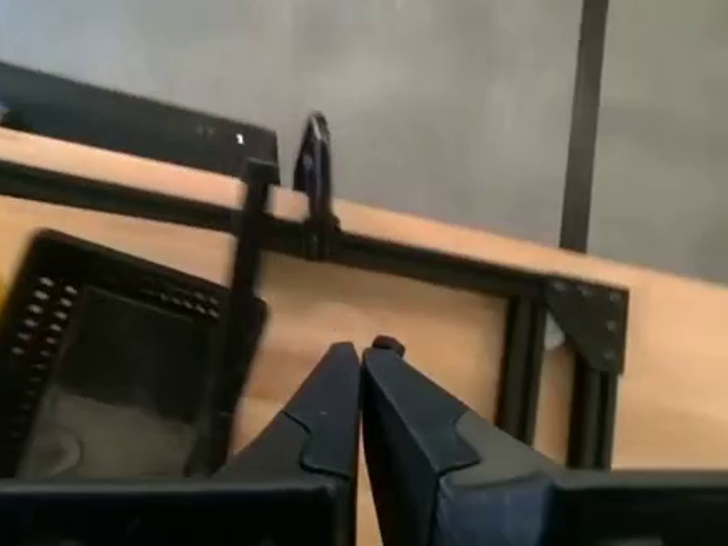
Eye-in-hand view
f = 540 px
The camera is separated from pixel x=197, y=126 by 83.0 centimetres.
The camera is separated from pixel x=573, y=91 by 155.9 centimetres.
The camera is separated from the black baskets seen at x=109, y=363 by 29.9 centimetres.
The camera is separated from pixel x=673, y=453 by 42.3 centimetres.
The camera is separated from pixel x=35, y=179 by 31.8 centimetres.
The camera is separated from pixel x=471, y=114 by 145.2 centimetres.
